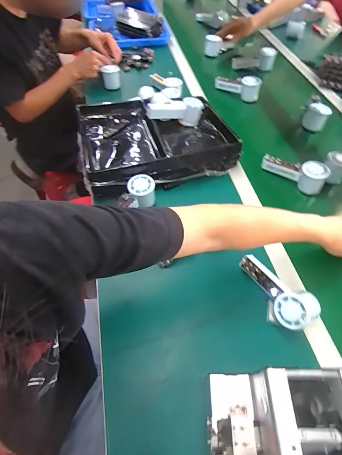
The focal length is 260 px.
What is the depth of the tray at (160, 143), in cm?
70.2
